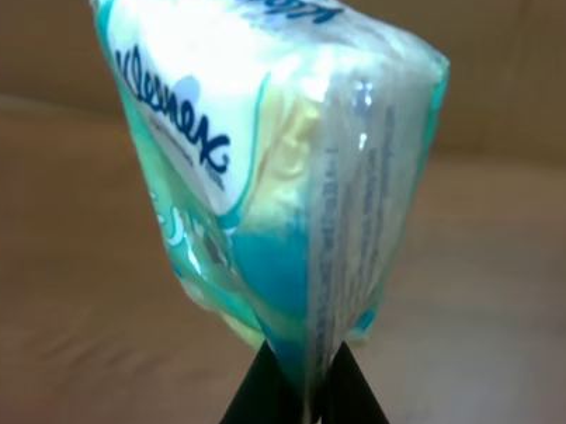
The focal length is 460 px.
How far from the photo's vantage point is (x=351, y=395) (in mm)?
69

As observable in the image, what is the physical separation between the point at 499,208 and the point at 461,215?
3.7 cm

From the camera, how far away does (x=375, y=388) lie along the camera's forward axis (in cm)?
37.9

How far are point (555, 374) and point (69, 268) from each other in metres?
0.47

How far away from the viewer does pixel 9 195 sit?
55.0cm

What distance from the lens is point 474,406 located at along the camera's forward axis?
0.36 meters

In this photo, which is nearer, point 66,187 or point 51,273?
point 51,273

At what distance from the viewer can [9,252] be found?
0.51m

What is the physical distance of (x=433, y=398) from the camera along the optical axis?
0.37 meters

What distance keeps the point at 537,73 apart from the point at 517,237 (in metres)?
0.15

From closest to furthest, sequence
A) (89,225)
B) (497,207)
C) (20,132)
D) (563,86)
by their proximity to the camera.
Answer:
1. (563,86)
2. (497,207)
3. (89,225)
4. (20,132)

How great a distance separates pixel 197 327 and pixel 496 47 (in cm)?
34.9

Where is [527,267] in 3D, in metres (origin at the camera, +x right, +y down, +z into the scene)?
(0.219, 0.050, 0.395)

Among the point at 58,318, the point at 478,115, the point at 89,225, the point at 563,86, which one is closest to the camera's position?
the point at 563,86

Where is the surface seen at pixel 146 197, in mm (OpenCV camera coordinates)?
(-148, -17, 510)

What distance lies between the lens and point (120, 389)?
0.42 m

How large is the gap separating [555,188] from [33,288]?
0.53m

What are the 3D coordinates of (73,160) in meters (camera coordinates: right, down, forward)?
(-0.247, -0.061, 0.554)

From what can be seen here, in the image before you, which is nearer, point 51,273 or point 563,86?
point 563,86

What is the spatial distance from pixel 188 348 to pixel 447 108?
32.0 centimetres

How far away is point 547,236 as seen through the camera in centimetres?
40.3

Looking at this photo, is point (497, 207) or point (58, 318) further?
point (58, 318)

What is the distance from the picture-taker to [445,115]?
0.41 metres
